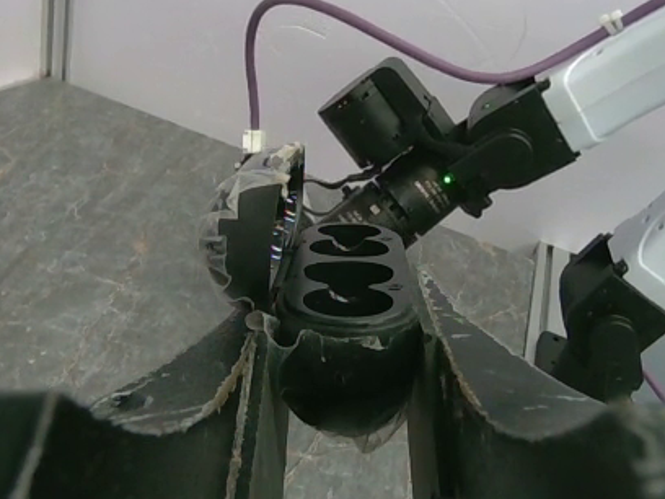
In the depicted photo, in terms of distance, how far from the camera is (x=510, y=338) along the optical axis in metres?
0.622

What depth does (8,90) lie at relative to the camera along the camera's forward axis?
823 millimetres

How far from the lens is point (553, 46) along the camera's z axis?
2.287ft

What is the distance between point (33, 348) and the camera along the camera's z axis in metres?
0.475

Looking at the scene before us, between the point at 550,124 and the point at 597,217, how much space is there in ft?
1.368

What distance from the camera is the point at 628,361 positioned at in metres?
0.457

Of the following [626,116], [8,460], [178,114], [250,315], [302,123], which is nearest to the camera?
[8,460]

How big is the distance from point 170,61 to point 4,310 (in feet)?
1.562

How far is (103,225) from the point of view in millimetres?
623

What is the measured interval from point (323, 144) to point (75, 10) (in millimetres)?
405

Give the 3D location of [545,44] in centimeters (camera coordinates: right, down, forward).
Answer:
(24.2, -23.3, 70.0)

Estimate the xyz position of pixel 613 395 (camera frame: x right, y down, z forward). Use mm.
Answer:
(210, 109, 476)

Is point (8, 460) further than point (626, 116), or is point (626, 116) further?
point (626, 116)

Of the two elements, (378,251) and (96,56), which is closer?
(378,251)

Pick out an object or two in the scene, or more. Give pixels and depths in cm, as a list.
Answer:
- black open charging case (349, 273): 13.7 cm

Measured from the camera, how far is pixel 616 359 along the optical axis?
458 millimetres

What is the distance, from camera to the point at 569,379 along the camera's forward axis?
1.638ft

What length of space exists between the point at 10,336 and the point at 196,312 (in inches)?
5.50
